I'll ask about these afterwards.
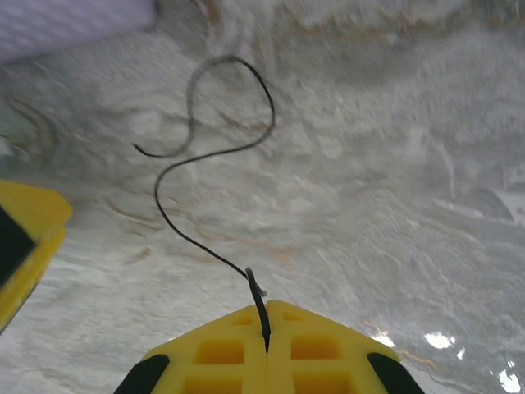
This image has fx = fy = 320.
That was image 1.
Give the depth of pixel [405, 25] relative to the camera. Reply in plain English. It's about 174 mm away.
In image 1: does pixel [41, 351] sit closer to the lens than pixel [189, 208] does No
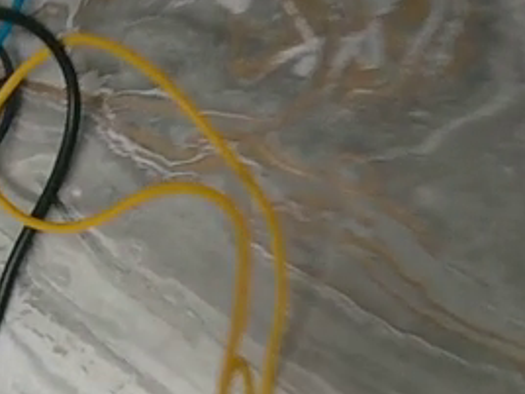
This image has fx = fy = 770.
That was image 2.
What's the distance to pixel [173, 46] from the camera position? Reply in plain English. Its depth is about 155 mm.
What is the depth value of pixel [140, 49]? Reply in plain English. Somewhere near 156 mm.
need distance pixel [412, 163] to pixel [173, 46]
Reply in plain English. Best guess: 52 mm.
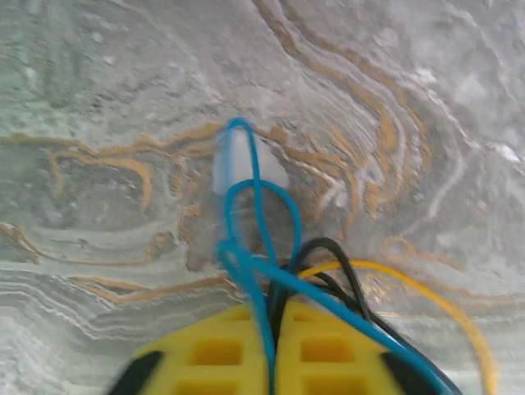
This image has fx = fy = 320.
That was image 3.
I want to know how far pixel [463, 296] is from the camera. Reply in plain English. Close to 97 mm.
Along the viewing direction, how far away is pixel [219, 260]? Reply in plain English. 93 mm from the camera.
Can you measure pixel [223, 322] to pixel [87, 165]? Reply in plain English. ~58 mm
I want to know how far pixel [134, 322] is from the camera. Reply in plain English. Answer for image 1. Close to 225 mm.
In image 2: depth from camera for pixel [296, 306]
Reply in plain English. The depth is 146 mm.
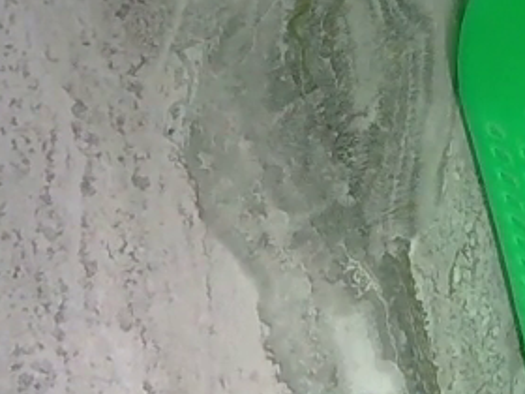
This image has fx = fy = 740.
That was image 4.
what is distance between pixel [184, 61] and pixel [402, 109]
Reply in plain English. Estimated: 63 mm.
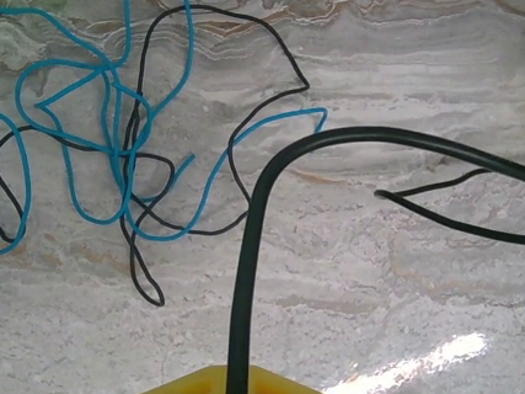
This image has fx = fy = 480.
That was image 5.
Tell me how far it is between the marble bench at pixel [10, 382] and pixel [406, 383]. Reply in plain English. About 175 mm apart.
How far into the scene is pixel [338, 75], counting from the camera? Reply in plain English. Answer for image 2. Looks like 148 mm.
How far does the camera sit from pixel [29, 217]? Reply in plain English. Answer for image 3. About 91 mm from the camera.
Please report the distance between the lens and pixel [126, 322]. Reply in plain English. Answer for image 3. That's 94 mm.
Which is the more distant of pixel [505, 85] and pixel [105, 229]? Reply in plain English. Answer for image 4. I'd go with pixel [505, 85].
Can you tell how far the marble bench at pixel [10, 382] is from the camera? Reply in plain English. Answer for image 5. The depth is 192 mm.
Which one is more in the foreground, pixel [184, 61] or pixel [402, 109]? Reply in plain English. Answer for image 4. pixel [184, 61]
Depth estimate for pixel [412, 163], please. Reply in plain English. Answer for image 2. Looks like 144 mm.
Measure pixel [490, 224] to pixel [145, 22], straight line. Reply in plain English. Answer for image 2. I'd say 77 mm.
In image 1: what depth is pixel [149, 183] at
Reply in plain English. 218 mm, roughly.
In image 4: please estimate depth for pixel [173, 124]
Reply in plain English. Maybe 148 mm.
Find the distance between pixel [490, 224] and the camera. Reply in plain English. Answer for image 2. It's 141 mm away.
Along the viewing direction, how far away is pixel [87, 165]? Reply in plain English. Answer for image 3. 90 mm, roughly.
